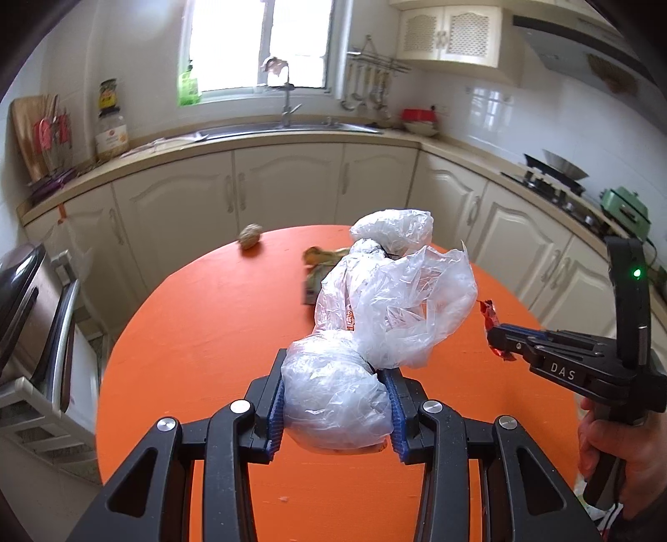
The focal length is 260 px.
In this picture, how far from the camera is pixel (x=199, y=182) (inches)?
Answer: I'd say 26.8 inches.
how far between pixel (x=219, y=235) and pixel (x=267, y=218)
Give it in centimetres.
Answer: Looks like 18.6 centimetres.
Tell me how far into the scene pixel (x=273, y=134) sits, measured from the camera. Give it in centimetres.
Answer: The depth is 73.0 centimetres.
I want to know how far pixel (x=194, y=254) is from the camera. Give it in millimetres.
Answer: Roughly 804 millimetres.
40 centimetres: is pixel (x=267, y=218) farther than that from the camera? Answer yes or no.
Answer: Yes
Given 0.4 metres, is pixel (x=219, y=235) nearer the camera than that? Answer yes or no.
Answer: No
